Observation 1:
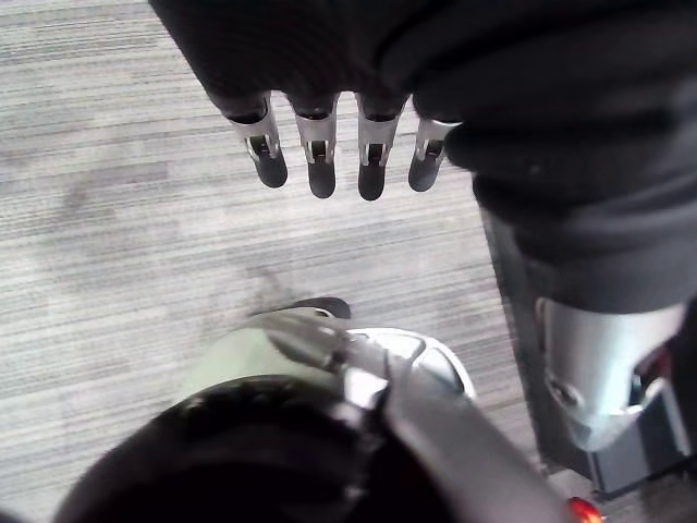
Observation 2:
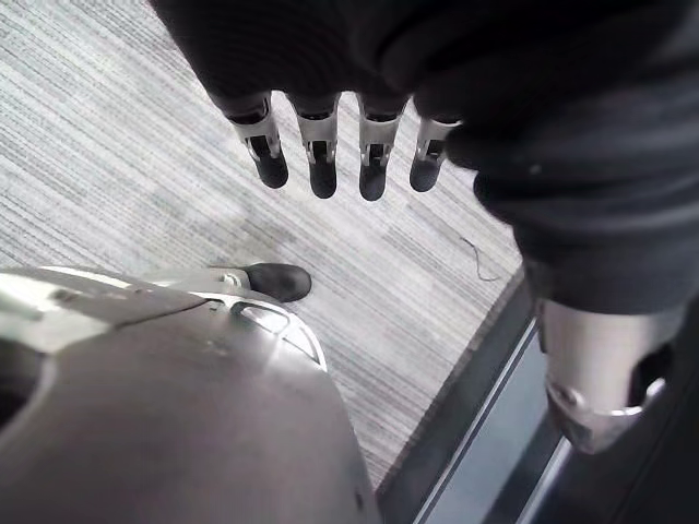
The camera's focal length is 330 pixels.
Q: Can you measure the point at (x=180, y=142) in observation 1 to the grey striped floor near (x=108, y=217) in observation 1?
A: The distance of the point at (x=180, y=142) in observation 1 from the grey striped floor near (x=108, y=217) in observation 1 is about 6.6 inches.
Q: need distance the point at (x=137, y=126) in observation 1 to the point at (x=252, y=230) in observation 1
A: The 3D distance between the point at (x=137, y=126) in observation 1 and the point at (x=252, y=230) in observation 1 comes to 9.7 inches.
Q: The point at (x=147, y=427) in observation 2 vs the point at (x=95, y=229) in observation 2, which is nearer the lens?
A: Comparing how far the point at (x=147, y=427) in observation 2 and the point at (x=95, y=229) in observation 2 are from the camera, the nearer is the point at (x=147, y=427) in observation 2.
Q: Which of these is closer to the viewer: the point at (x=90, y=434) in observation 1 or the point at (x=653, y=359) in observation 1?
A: The point at (x=90, y=434) in observation 1 and the point at (x=653, y=359) in observation 1 differ in depth, and the closer of them is the point at (x=653, y=359) in observation 1.
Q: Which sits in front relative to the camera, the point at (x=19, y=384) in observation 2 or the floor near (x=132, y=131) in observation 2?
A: Between the point at (x=19, y=384) in observation 2 and the floor near (x=132, y=131) in observation 2, the lens is nearest to the point at (x=19, y=384) in observation 2.
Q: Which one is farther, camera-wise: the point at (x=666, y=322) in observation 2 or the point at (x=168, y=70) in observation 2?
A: Ranking the point at (x=666, y=322) in observation 2 and the point at (x=168, y=70) in observation 2 by depth, the farther comes out as the point at (x=168, y=70) in observation 2.
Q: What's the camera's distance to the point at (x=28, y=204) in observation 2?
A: The camera is separated from the point at (x=28, y=204) in observation 2 by 18.5 inches.
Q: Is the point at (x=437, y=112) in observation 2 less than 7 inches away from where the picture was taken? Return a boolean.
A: True
